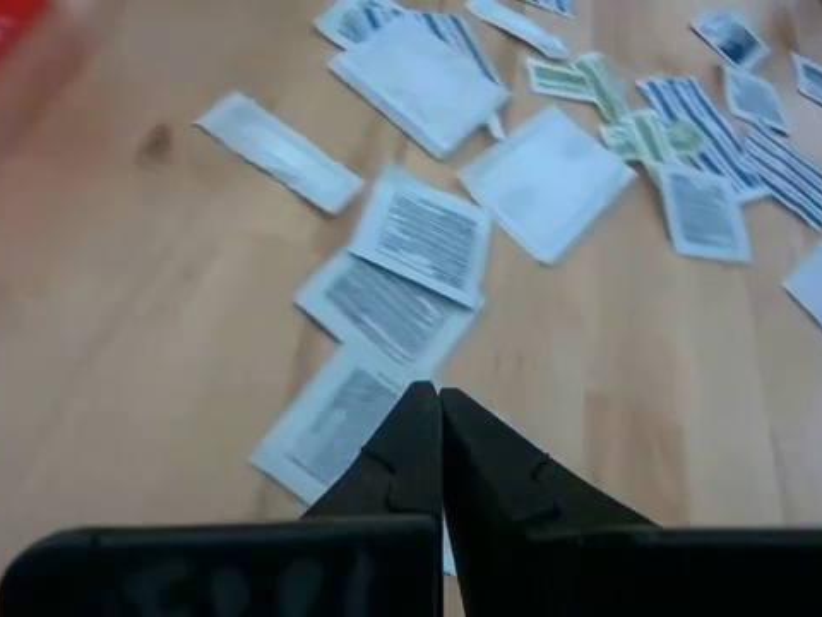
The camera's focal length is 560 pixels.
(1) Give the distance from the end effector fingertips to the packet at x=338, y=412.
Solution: 6.3cm.
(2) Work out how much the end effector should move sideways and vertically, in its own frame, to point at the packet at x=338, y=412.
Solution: 2.7cm to the left; 2.9cm down.
